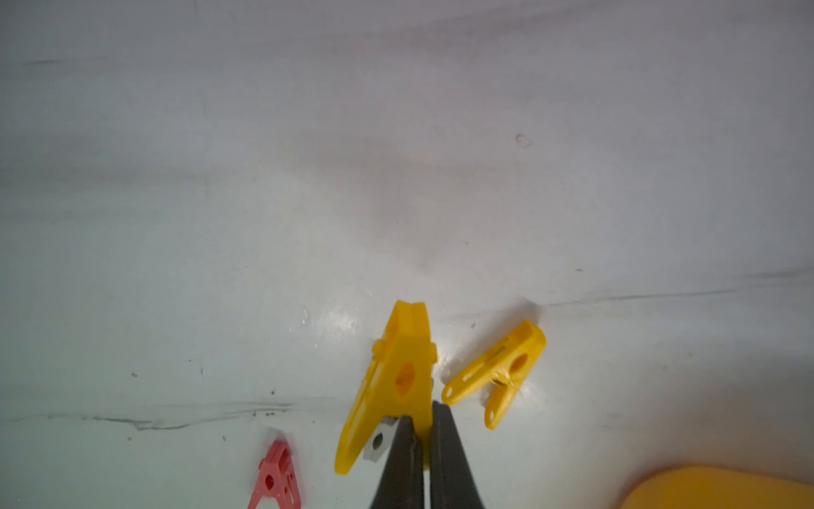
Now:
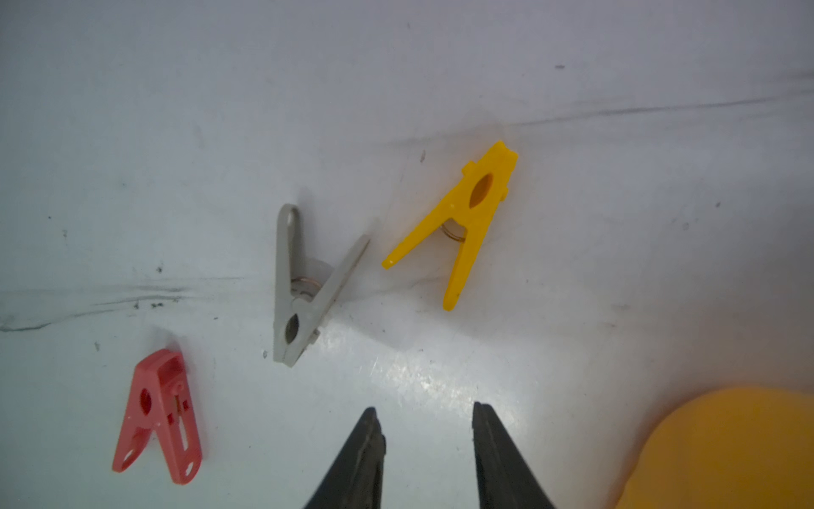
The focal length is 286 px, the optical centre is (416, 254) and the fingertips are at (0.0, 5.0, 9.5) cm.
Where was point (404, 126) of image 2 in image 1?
[460, 306]
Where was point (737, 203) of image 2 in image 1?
[703, 354]
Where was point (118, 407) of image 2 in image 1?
[242, 476]
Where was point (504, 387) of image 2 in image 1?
[525, 463]
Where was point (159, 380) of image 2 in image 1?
[279, 468]
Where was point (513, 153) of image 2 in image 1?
[542, 335]
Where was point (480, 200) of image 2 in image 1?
[518, 371]
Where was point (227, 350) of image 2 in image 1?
[321, 441]
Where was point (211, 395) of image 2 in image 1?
[309, 467]
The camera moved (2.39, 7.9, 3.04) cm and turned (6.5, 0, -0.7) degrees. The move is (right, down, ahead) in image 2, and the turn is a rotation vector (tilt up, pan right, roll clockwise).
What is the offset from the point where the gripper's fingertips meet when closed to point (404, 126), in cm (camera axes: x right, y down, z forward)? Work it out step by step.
Match in image 1: (460, 306)
Lens distortion: small
Without the rotation = (460, 306) rotated by (-6.5, 0, 0.7) degrees = (460, 341)
Shift in y = 341 − 126 = 215 px
Pixels from centre = 341 − 254 = 87 px
Depth = (focal length × move down − pixels from centre × move ahead) / shift = (286 × 7.9 − 87 × 3.04) / 215 = (2259.4 − 264.48) / 215 = 1994.92 / 215 = 9.3 cm
Right of the camera ≈ -0.4 cm
Down from the camera ≈ -3.9 cm
Offset = (right, down, depth) − fingertips = (-0.4, -3.9, 9.3) − (0.0, 5.0, 9.5) = (-0.4, -8.9, -0.2) cm
Would closing now pinch that exact spot? no
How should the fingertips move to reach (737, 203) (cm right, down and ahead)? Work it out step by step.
Match in image 1: (703, 354)
Lens distortion: small
Without the rotation = (703, 354) rotated by (-6.5, 0, 0.7) degrees = (716, 396)
Shift in y = 396 − 203 = 193 px
Pixels from centre = 396 − 254 = 142 px
Depth = (focal length × move down − pixels from centre × move ahead) / shift = (286 × 7.9 − 142 × 3.04) / 193 = (2259.4 − 431.68) / 193 = 1827.72 / 193 = 9.5 cm
Right of the camera = (x − centre x) × depth / focal length = (737 − 416) × 9.5 / 286 = 10.7 cm
Down from the camera = (y − centre y) × depth / focal length = (203 − 254) × 9.5 / 286 = -1.7 cm
Offset = (right, down, depth) − fingertips = (10.7, -1.7, 9.5) − (0.0, 5.0, 9.5) = (10.7, -6.7, 0.0) cm
Would closing now pinch that exact spot? no
